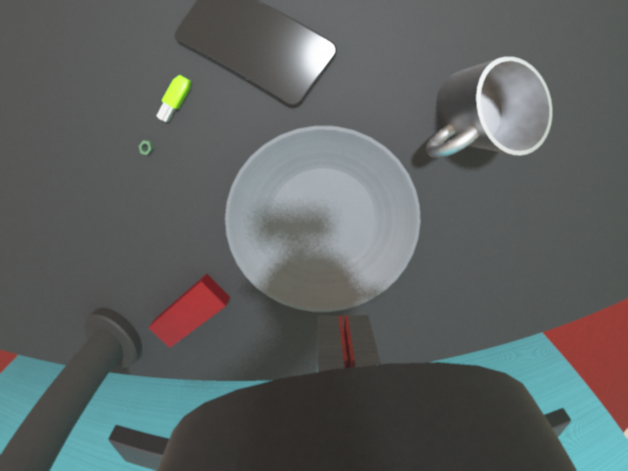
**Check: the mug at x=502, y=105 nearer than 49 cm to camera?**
Yep.

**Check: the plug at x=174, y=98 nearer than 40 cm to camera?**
Yep.

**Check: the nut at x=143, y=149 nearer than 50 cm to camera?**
Yep.

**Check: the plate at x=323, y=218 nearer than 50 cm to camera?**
Yep.

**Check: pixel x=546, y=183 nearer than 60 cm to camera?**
Yep.

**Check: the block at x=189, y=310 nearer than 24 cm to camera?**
Nope.

